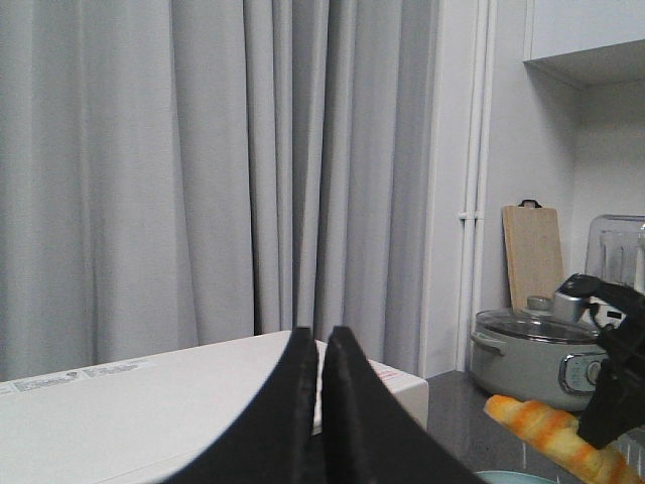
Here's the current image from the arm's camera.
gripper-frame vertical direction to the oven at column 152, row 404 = down
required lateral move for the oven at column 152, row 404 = left
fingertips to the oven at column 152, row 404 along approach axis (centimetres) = 21
